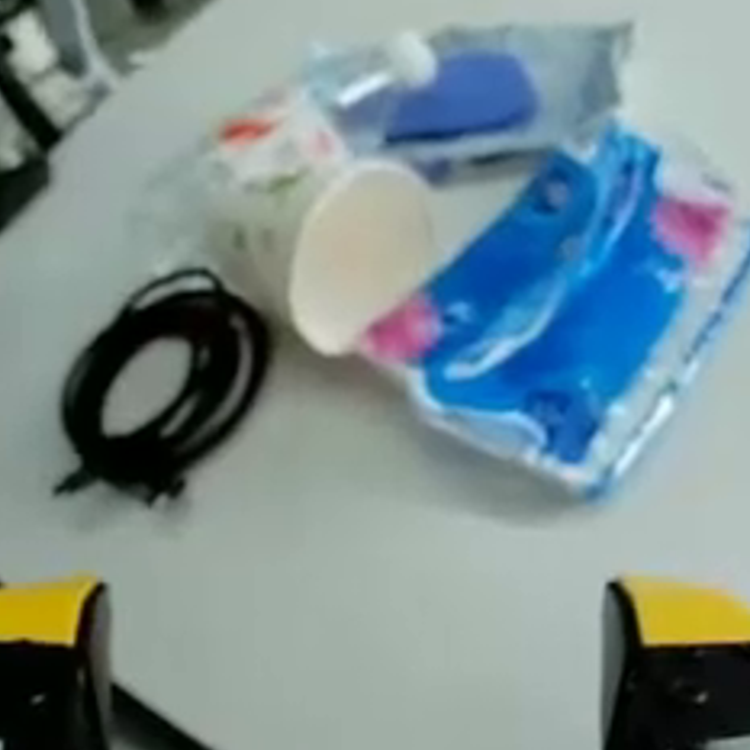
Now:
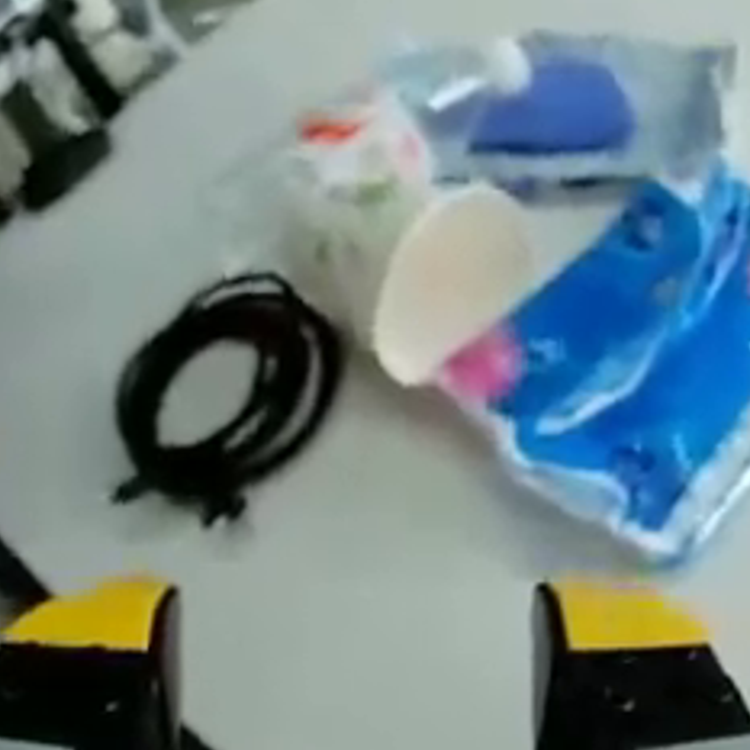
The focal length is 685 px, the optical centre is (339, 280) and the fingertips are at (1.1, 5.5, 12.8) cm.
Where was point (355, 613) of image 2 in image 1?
[292, 574]
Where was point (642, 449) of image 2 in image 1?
[555, 391]
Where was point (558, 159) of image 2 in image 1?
[466, 140]
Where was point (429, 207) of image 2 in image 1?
[332, 186]
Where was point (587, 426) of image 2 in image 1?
[498, 371]
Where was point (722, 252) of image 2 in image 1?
[620, 203]
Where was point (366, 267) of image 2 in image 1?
[278, 247]
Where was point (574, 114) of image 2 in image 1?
[480, 98]
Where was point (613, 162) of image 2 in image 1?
[517, 138]
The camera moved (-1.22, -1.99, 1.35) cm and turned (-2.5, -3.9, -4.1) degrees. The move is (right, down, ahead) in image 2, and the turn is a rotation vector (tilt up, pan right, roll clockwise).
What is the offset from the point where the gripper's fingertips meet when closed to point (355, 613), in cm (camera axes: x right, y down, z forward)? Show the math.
Match in image 1: (292, 574)
Lens distortion: too large to triangulate
Depth by eye ≈ 19.9 cm
Right of the camera ≈ 0.5 cm
Down from the camera ≈ 10.6 cm
Offset = (right, down, depth) − fingertips = (0.5, 10.6, 19.9) − (1.1, 5.5, 12.8) = (-0.6, 5.1, 7.1) cm
If I closed now, would that point be between the fingertips? no
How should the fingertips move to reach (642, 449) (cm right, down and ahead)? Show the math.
Match in image 1: (555, 391)
Lens distortion: too large to triangulate
Depth by eye ≈ 18.4 cm
Right of the camera ≈ 9.0 cm
Down from the camera ≈ 5.0 cm
Offset = (right, down, depth) − fingertips = (9.0, 5.0, 18.4) − (1.1, 5.5, 12.8) = (7.9, -0.5, 5.6) cm
If I closed now, would that point be between the fingertips? no
